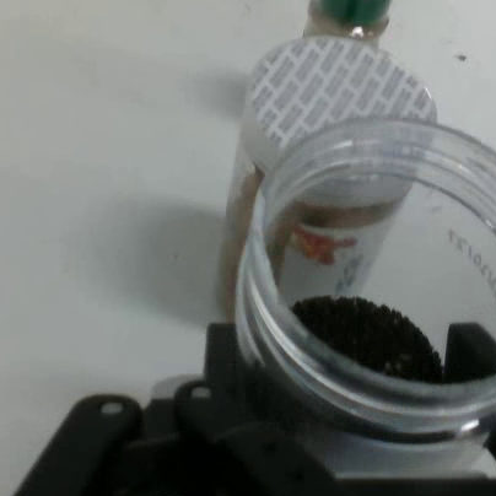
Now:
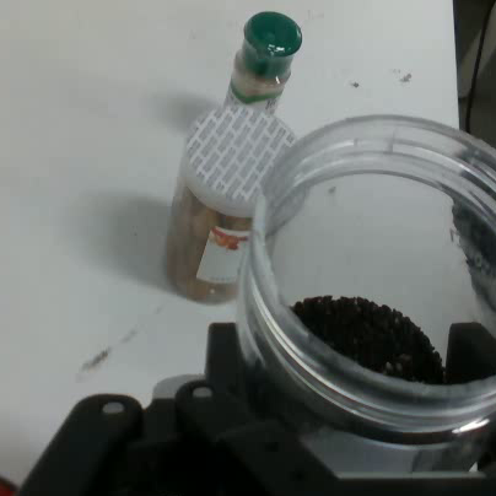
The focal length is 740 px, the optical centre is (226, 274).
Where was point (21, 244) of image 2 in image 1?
[16, 274]
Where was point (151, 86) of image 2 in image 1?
[193, 67]
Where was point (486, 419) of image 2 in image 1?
moved
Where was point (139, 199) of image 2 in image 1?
[180, 208]
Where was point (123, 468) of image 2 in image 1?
on the gripper
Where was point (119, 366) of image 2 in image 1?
hidden
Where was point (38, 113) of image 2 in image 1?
[44, 103]
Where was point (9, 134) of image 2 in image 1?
[4, 130]
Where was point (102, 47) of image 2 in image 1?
[128, 22]
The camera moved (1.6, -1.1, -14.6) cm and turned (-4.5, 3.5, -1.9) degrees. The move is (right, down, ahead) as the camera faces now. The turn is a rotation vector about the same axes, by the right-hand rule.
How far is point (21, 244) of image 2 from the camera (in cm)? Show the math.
Same point in image 1: (16, 274)
Lens distortion: small
Without the rotation = (16, 274) rotated by (4.5, -3.5, 1.9) degrees = (-34, 207)
Disparity in x = -34 - 21 = -55 px
Pixels from centre = -34 - 226 = -260 px
Depth = (focal length * move right - pixels from centre * move ahead) / disparity = (740 * 1.6 - (-260) * (-14.6)) / (-55) = (1184 - 3796) / (-55) = -2612 / (-55) = 47.5 cm
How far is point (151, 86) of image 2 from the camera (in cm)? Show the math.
Same point in image 1: (193, 67)
Lens distortion: small
Without the rotation = (193, 67) rotated by (4.5, -3.5, 1.9) degrees = (154, 0)
Disparity in y = 0 - 86 = -86 px
Pixels from centre = 0 - 274 = -274 px
Depth = (focal length * move down - pixels from centre * move ahead) / disparity = (740 * (-1.1) - (-274) * (-14.6)) / (-86) = (-814 - 4000.4) / (-86) = -4814.4 / (-86) = 56.0 cm
